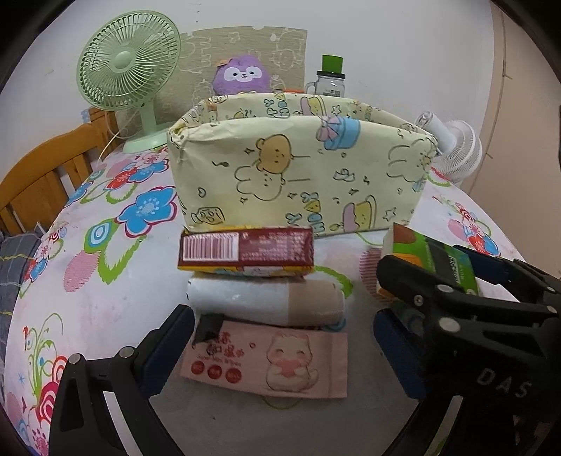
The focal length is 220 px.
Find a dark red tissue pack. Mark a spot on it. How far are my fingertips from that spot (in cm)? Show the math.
Where the fingertips would meet: pixel (282, 301), depth: about 13.1 cm
Dark red tissue pack: pixel (245, 251), depth: about 10.6 cm
Forward = object depth - fingertip depth = 10.6 - 13.1 = -2.5 cm
Right of the fingertips: about -1.8 cm
Down from the fingertips: about -3.2 cm
Total distance = sqrt(forward^2 + right^2 + down^2) = sqrt((-2.5)^2 + (-1.8)^2 + (-3.2)^2) = 4.4 cm
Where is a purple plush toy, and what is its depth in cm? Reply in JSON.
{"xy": [242, 77], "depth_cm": 37.9}
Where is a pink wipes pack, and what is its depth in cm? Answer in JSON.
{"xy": [274, 361], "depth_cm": 10.1}
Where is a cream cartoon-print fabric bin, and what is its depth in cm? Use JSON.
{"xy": [298, 175], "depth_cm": 12.7}
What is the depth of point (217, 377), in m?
0.094
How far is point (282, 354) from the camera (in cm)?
10.4
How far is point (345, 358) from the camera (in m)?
0.104
